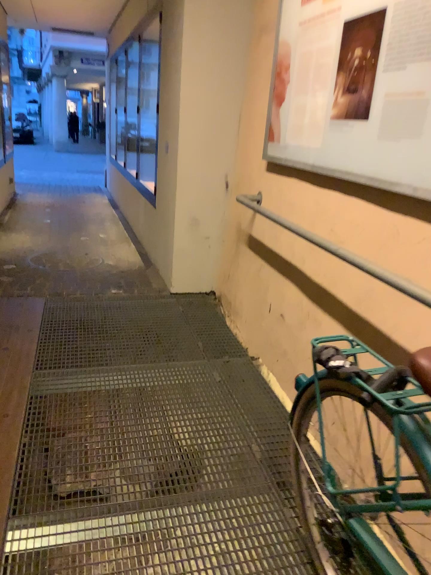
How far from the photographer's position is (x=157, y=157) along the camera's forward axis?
13.6 feet

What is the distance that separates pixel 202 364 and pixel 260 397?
443mm

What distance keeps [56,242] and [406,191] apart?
12.4ft

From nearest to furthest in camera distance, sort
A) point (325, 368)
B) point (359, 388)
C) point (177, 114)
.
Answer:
point (359, 388)
point (325, 368)
point (177, 114)

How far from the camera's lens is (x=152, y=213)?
4.24 meters

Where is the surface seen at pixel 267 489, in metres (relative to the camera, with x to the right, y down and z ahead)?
(0.20, 0.78, 1.78)

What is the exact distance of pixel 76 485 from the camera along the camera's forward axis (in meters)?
1.74

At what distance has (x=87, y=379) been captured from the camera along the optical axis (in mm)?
2434

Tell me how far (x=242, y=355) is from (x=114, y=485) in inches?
49.9

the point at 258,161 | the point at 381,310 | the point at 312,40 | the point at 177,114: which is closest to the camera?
the point at 381,310

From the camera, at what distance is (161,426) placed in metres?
2.11

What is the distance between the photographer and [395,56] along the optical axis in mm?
1652

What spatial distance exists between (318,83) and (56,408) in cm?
193

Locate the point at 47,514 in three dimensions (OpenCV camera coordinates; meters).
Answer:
(-0.57, 0.79, 1.61)

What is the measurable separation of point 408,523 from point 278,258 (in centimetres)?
149

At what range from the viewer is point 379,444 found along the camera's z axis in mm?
1235

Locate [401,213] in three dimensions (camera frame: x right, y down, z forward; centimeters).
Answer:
(66, -24, 167)

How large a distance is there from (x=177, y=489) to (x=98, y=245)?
334cm

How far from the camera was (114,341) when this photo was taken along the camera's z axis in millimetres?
2865

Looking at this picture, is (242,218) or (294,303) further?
(242,218)

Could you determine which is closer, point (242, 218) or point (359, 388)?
point (359, 388)

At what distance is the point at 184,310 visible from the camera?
11.4 feet

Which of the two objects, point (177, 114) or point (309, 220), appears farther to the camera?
point (177, 114)
